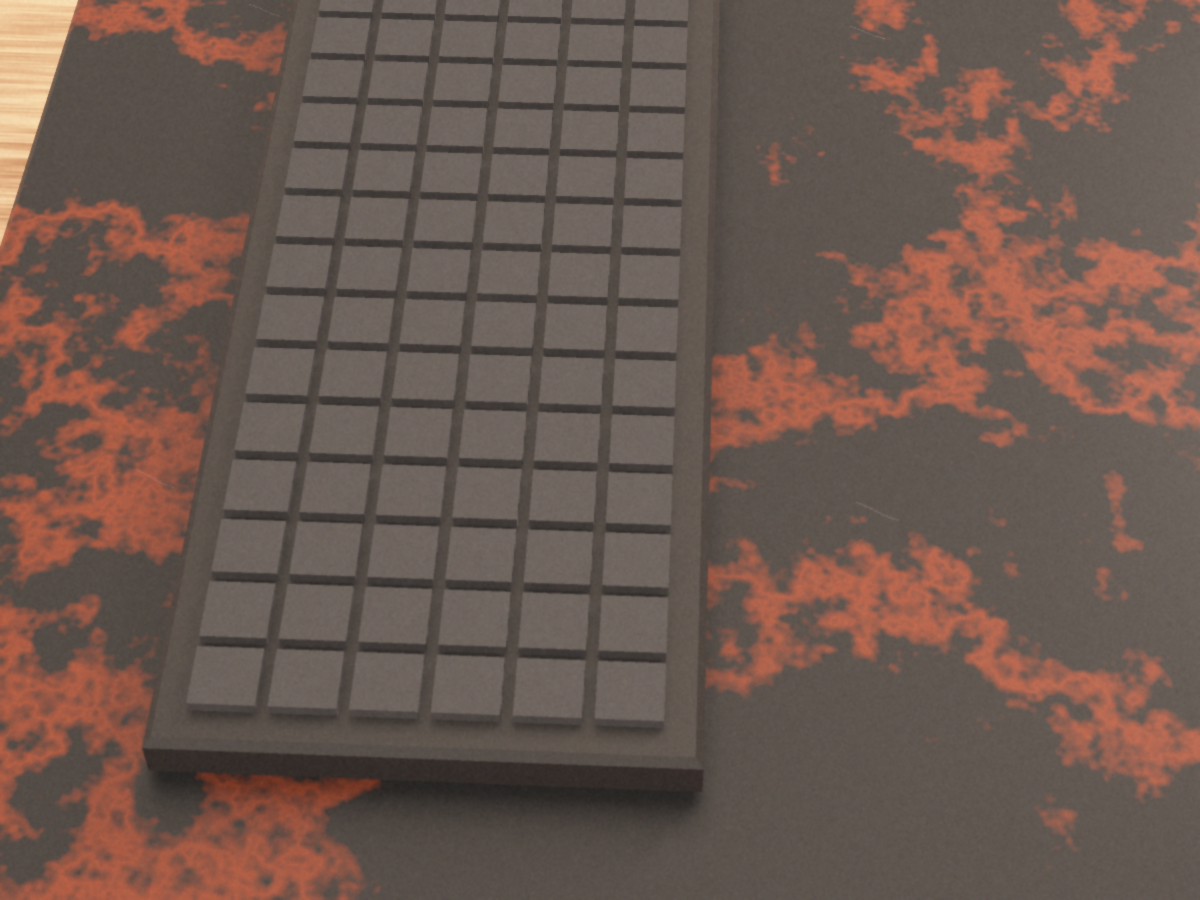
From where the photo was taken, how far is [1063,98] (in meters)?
0.685

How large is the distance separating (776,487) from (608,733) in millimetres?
95

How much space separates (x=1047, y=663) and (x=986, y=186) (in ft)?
0.545

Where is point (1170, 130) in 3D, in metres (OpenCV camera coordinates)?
(0.169, -0.095, 0.676)

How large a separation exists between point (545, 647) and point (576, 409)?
76 mm

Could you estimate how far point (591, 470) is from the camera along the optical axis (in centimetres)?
57.7

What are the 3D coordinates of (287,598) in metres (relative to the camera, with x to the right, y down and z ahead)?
(-0.075, 0.036, 0.548)

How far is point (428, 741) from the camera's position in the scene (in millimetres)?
526

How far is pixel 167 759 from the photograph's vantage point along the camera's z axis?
53.1 cm

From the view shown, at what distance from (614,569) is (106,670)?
126 mm

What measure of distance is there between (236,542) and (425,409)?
0.061m

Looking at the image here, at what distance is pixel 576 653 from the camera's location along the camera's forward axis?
54.0 cm

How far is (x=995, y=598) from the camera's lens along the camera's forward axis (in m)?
0.568

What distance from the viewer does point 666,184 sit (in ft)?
2.093

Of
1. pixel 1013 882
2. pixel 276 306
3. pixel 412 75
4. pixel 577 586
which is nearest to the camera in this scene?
pixel 1013 882

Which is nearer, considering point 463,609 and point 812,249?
point 463,609

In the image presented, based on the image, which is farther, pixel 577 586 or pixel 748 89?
pixel 748 89

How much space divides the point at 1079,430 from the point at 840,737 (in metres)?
0.118

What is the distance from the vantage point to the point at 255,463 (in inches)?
22.63

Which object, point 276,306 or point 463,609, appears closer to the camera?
point 463,609

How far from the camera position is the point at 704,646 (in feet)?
1.786

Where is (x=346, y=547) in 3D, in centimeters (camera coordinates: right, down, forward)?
(-6.2, 2.4, 55.8)

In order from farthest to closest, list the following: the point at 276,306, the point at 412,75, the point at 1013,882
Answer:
1. the point at 412,75
2. the point at 276,306
3. the point at 1013,882
